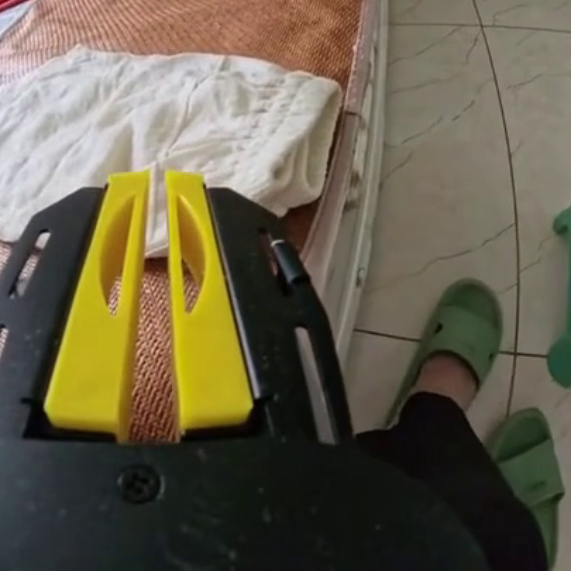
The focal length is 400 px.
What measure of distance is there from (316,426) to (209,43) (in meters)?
0.360

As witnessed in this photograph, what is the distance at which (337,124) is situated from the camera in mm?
258

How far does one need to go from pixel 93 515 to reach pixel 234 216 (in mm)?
74

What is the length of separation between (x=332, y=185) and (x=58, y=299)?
19.2cm

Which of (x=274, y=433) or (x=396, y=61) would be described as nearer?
(x=274, y=433)

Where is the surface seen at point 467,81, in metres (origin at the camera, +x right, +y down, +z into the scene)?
(0.488, -0.468, 0.878)

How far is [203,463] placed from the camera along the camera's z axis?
5.5cm

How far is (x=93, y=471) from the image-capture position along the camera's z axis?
49mm

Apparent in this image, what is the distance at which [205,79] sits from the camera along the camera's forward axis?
26.3 cm

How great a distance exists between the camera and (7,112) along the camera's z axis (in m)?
0.331

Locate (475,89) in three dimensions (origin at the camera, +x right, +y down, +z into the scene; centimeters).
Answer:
(50.0, -43.8, 86.7)

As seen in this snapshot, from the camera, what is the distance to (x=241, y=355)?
0.074 metres

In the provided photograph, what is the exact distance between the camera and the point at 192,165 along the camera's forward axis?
23.0cm

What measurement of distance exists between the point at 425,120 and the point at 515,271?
1.292 ft

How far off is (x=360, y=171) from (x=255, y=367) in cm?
23.2

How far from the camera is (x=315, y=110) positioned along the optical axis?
22.3 cm

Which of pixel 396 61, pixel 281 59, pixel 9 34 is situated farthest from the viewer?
pixel 396 61

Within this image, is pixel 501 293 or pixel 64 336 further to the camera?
pixel 501 293

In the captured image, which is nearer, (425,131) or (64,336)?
(64,336)

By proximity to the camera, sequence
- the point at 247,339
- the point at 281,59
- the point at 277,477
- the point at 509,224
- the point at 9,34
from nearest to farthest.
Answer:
the point at 277,477, the point at 247,339, the point at 281,59, the point at 9,34, the point at 509,224

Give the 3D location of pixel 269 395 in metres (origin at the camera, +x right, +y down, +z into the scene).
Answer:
(-0.002, 0.019, 0.070)

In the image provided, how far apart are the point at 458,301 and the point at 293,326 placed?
2.061 ft

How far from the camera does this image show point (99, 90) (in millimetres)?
297
